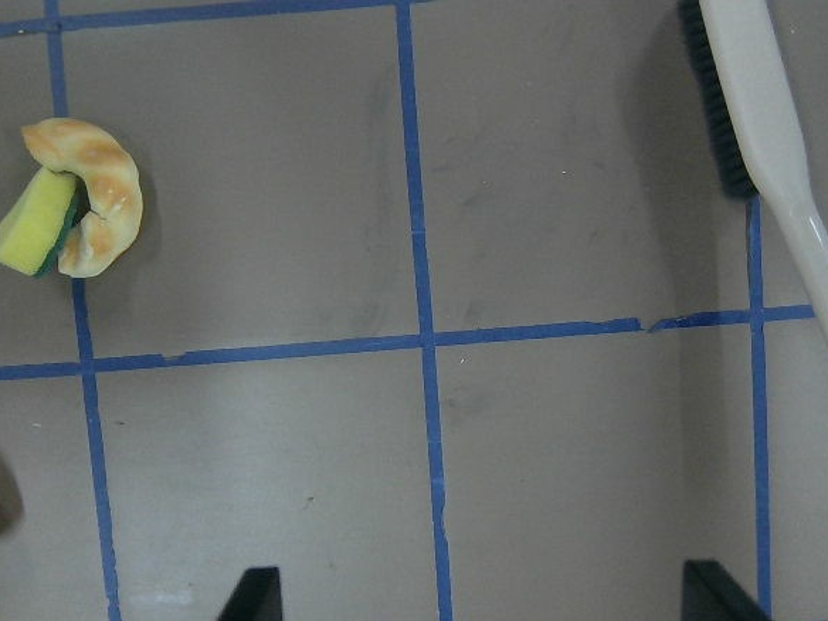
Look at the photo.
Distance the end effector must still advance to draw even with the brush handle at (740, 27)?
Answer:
That'd be 265 mm.
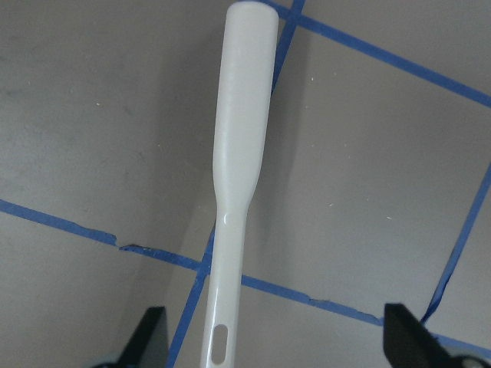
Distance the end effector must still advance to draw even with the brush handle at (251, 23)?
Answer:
That'd be 107 mm.
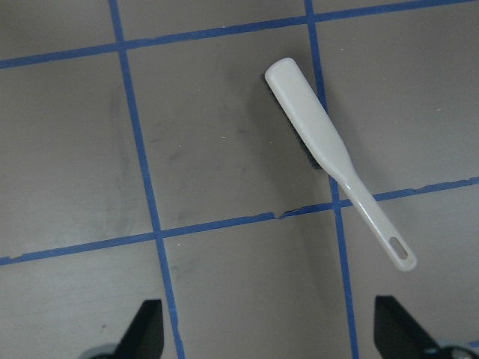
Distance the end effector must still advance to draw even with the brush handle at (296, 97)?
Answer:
That'd be 240 mm.
